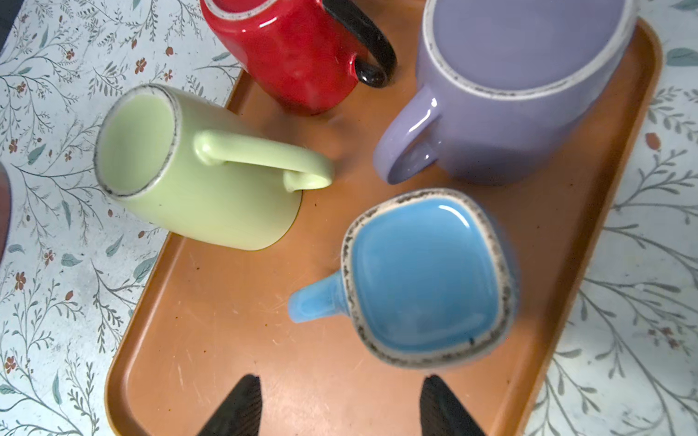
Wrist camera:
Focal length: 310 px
Could you figure out which of the green mug @ (201, 183) and the blue mug @ (427, 275) is farther away?
Answer:
the green mug
Could you figure out which of the red mug @ (283, 26) and the point at (505, 289) is farther away?
Answer:
the red mug @ (283, 26)
Could you figure out which of the point at (421, 68) and the point at (689, 12) is farther away?
Answer:
the point at (689, 12)
Could you figure out which of the point at (550, 329) and the point at (27, 163) is farther away?
Answer:
the point at (27, 163)
Estimate the distance from the camera to the point at (305, 3). In inches, please.
Answer:
6.5in
Guess how far the point at (128, 178) is from the lens. In inches, please.
Answer:
5.9in
How far is the green mug @ (201, 183) from the blue mug @ (427, 275) in inches?
Answer:
4.8in
Tell me how far it is between the point at (550, 329) and the point at (689, 12). In inches, please.
Answer:
7.4in
